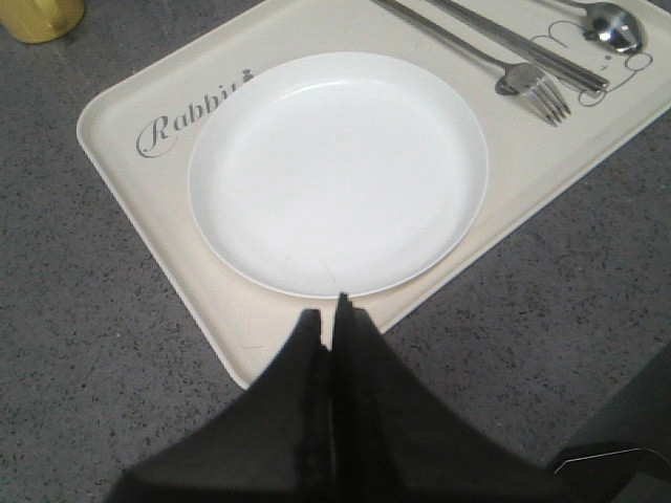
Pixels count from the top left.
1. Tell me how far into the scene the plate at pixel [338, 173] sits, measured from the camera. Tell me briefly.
From the viewpoint of this photo, the plate at pixel [338, 173] is 332 mm away.
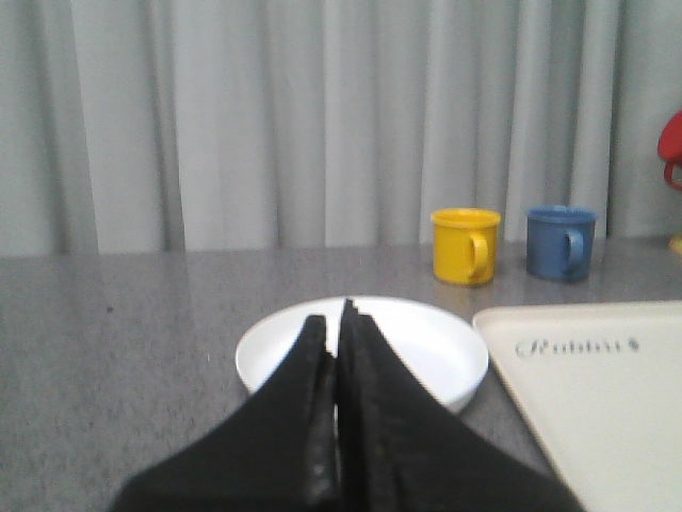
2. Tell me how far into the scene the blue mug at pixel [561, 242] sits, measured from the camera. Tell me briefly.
From the viewpoint of this photo, the blue mug at pixel [561, 242] is 561 mm away.
